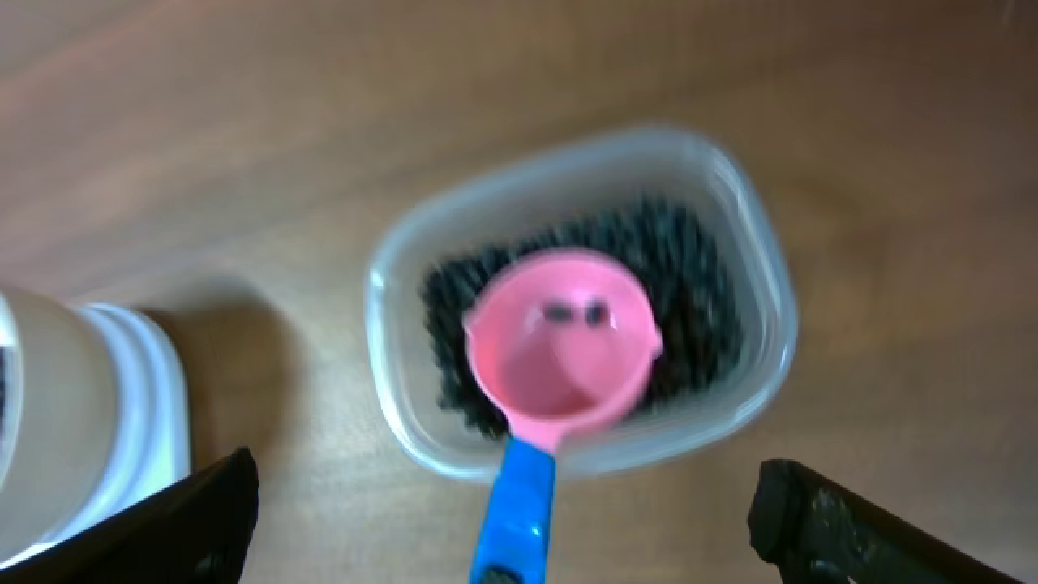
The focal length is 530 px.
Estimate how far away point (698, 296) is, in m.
0.222
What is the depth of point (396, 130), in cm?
32.9
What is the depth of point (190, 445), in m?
0.328
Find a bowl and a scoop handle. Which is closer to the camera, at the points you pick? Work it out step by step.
Bowl: at (660, 161), depth ≈ 20.4 cm
Scoop handle: at (516, 524), depth ≈ 17.9 cm
Comparison: 17.9 < 20.4
Closer: scoop handle
